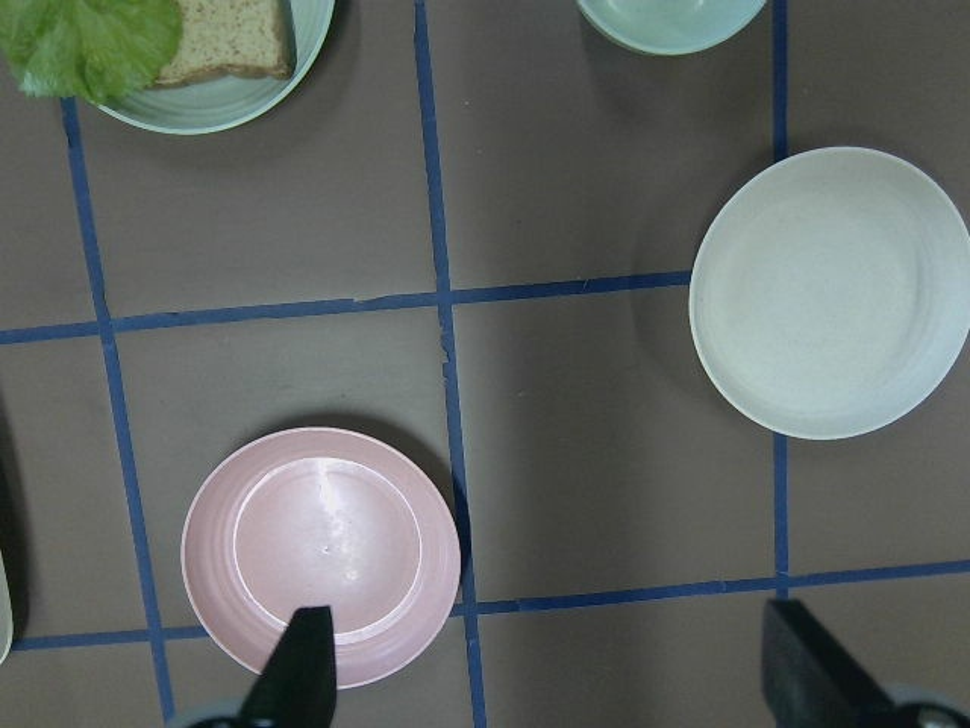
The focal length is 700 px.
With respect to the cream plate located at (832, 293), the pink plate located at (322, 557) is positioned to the left in the frame.
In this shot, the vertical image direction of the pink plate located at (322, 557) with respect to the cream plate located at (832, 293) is down.
